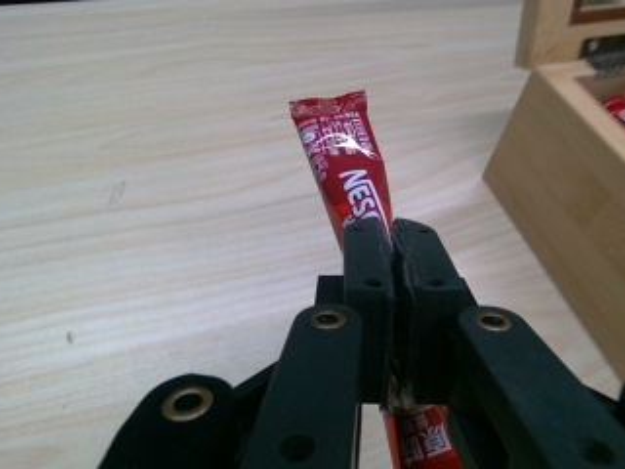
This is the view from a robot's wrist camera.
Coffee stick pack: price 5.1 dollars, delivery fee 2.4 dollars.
Quick one: depth of the spot at pixel (309,126), in centimetres?
Answer: 13.9 centimetres
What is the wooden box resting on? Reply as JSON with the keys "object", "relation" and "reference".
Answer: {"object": "wooden box", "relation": "on", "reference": "pale wood-grain surface"}
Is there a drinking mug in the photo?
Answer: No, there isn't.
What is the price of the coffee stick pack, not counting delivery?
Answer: 5.1 dollars
I'd like the distance from the camera to the spot at pixel (288,36). Use centimetres.
Answer: 33.4 centimetres
Could you estimate how far the red sachet near (348,163) is from the camera, in centimetres?
Answer: 12.6 centimetres
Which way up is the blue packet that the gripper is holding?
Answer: The packet is red, not blue.
Estimate how far from the lens the spot at pixel (288,284) is. Use centimetres.
Answer: 20.3 centimetres
